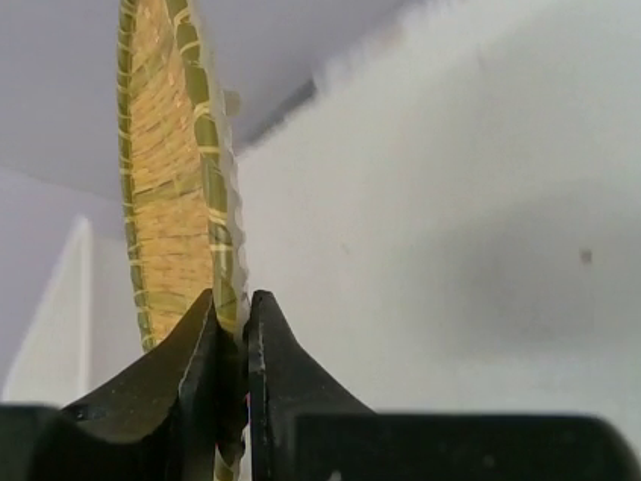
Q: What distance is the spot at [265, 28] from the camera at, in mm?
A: 568 mm
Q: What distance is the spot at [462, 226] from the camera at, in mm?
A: 377 mm
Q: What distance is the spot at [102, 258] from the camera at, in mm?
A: 519 mm
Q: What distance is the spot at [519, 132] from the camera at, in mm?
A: 358 mm
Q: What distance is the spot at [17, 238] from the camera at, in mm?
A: 836 mm
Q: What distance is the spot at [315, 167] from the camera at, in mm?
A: 532 mm
